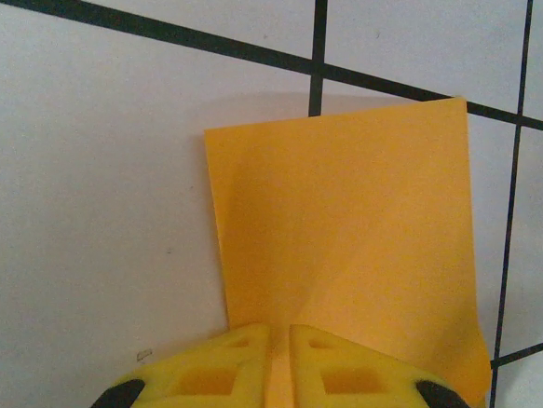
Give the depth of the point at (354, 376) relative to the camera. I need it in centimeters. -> 7.2 centimeters
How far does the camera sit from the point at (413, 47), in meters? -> 0.112 meters
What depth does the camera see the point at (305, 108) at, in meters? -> 0.095 meters
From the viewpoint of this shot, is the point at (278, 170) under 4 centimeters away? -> no
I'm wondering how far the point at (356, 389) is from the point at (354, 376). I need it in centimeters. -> 0.4 centimeters
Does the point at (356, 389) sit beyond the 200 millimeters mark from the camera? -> no
